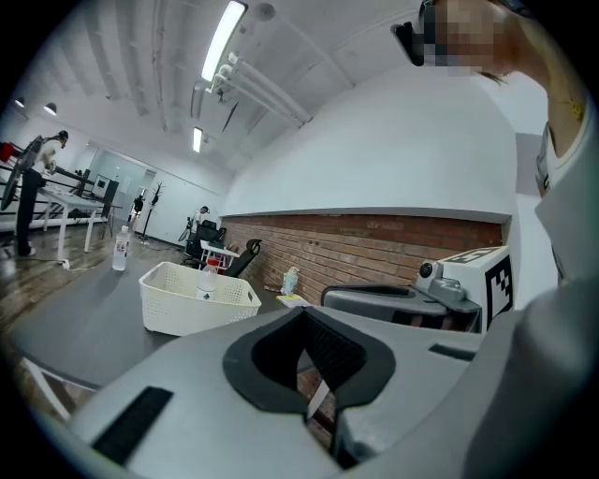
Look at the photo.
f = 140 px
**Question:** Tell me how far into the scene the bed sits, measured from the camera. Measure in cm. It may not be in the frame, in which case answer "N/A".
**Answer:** N/A

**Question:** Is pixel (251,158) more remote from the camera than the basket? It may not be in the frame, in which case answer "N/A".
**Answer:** Yes.

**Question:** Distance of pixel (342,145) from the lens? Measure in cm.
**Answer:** The depth is 100 centimetres.

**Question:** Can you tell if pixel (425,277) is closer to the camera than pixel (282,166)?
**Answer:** Yes.

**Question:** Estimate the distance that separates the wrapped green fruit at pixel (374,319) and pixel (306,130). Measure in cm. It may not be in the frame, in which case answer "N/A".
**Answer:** N/A

